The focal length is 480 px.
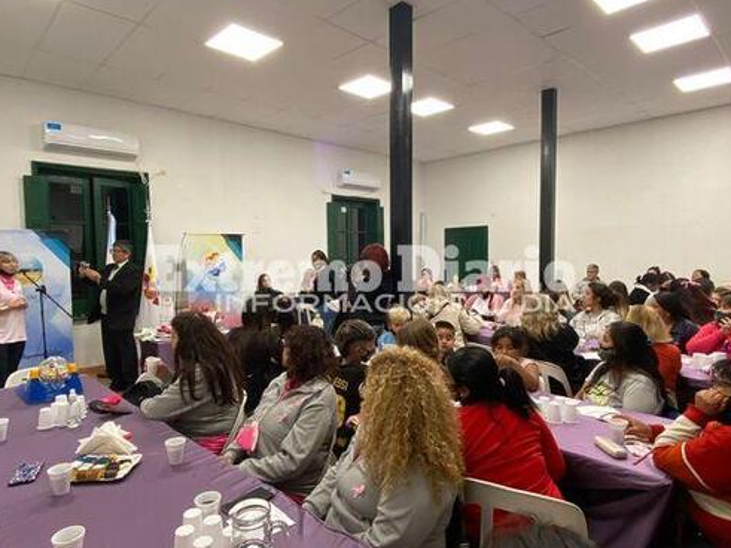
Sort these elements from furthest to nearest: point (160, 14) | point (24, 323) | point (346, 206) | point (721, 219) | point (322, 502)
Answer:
point (346, 206) → point (721, 219) → point (24, 323) → point (160, 14) → point (322, 502)

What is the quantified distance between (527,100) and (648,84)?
1.46m

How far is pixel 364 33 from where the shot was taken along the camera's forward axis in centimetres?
460

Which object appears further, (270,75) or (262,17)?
(270,75)

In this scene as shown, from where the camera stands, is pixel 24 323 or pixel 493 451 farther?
pixel 24 323

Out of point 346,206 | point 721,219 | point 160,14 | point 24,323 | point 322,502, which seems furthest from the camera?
point 346,206

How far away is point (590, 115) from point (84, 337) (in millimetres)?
7951

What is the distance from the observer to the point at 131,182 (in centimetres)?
655

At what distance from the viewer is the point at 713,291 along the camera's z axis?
19.3 ft

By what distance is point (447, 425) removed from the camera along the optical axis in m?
1.52

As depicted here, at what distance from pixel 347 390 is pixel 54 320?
186 inches

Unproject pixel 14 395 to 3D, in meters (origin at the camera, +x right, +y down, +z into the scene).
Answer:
(-2.08, 0.72, 2.81)

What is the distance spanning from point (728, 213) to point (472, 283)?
4212 millimetres

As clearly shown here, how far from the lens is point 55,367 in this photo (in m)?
2.79

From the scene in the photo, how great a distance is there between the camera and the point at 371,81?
5887 millimetres

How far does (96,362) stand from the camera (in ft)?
20.2

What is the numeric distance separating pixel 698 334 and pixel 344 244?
6.48 meters

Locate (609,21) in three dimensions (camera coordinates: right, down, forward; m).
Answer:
(2.26, -2.33, 4.45)

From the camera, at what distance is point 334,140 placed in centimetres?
883

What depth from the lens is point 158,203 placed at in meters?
6.76

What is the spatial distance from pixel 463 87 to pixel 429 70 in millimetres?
744

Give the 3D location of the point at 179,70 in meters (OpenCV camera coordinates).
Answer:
(-2.12, -2.31, 5.43)

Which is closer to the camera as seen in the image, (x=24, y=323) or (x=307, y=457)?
(x=307, y=457)
